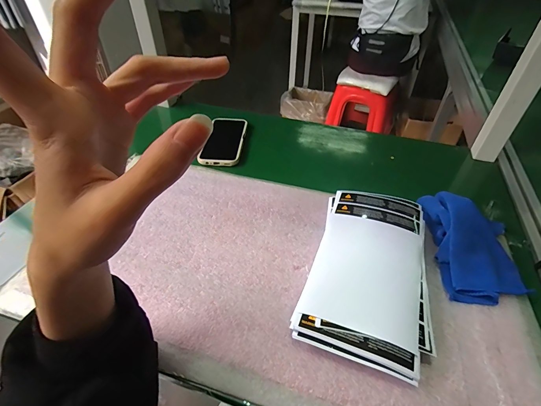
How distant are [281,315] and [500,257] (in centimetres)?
31.1

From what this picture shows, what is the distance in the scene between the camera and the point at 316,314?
33.9cm

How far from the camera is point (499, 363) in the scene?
1.094 ft

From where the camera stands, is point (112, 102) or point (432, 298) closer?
point (112, 102)

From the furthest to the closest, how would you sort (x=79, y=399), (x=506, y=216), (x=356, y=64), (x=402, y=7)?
(x=356, y=64), (x=402, y=7), (x=506, y=216), (x=79, y=399)

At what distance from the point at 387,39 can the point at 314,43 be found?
0.97 metres

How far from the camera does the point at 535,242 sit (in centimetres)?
46.7

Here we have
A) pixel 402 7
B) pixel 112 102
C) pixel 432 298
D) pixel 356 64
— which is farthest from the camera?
pixel 356 64

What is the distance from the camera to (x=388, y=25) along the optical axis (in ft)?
4.59

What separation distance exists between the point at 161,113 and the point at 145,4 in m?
0.24

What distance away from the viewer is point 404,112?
5.881 feet

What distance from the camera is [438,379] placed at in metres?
0.32

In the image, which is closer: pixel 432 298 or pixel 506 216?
pixel 432 298

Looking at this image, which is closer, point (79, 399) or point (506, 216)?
point (79, 399)

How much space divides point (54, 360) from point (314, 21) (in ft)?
8.07

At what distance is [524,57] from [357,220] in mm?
416

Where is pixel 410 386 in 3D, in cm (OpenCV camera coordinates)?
(14.3, 18.7, 31.2)

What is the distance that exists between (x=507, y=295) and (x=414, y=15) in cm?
141.9

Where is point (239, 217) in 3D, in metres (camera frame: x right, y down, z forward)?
(-0.049, 0.024, 0.487)

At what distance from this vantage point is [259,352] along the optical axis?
334 mm

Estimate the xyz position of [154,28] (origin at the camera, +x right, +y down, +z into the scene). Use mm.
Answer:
(-270, -406, 713)

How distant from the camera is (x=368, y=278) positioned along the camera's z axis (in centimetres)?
37.1

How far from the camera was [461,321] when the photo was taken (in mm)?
369
